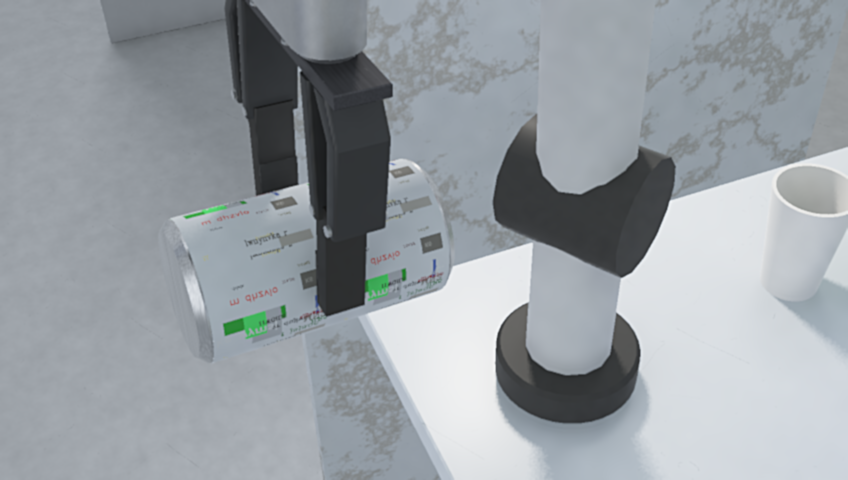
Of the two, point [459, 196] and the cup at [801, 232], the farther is point [459, 196].
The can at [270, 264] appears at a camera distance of 17 inches.
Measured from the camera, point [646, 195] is 27 inches away.
